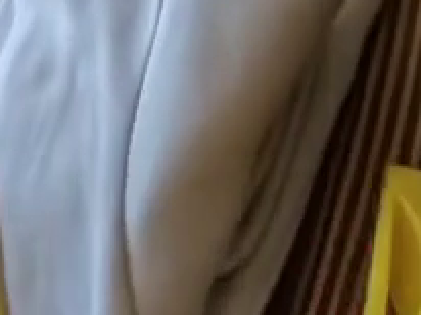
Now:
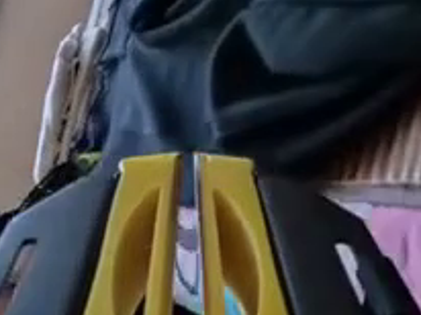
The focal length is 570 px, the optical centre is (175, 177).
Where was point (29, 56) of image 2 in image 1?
out of view
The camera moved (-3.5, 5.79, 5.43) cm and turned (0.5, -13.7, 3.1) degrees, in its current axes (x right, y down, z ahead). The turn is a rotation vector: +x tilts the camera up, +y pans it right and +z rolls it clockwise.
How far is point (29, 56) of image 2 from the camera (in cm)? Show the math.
In image 1: out of view, so can't triangulate
Estimated depth ≈ 196.5 cm
